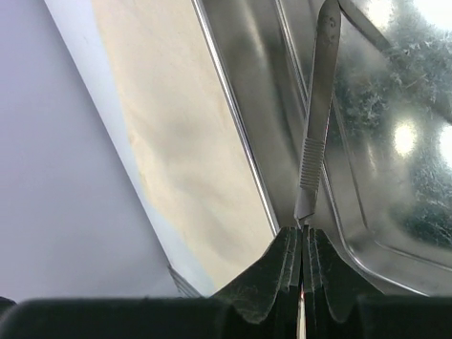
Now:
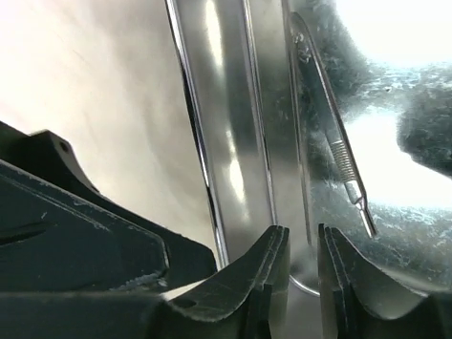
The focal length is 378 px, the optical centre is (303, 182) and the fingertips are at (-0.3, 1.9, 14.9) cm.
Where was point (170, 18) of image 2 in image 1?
[202, 26]
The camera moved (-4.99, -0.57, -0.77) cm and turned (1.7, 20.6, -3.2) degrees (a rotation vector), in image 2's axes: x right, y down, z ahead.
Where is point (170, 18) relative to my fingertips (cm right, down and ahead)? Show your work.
Same point in image 1: (202, 26)
Lens distortion: small
Without the rotation = (202, 26) rotated by (-1.7, -20.6, 3.2) degrees = (47, 2)
Disparity in x = 47 - 170 = -123 px
Pixels from centre = 47 - 303 = -256 px
Depth = (focal length · move right - pixels from centre · move ahead) / disparity = (378 · (-4.99) - (-256) · (-0.77)) / (-123) = (-1886.22 - 197.12) / (-123) = -2083.34 / (-123) = 16.9 cm
Right of the camera = (x - centre x) · depth / focal length = (170 - 303) · 16.9 / 378 = -5.9 cm
Down from the camera = (y - centre y) · depth / focal length = (18 - 182) · 16.9 / 378 = -7.3 cm
From the fingertips = (right, down, depth) - fingertips = (-5.9, -7.3, 16.9) - (-0.3, 1.9, 14.9) = (-5.6, -9.2, 2.0) cm
Between the fingers? no
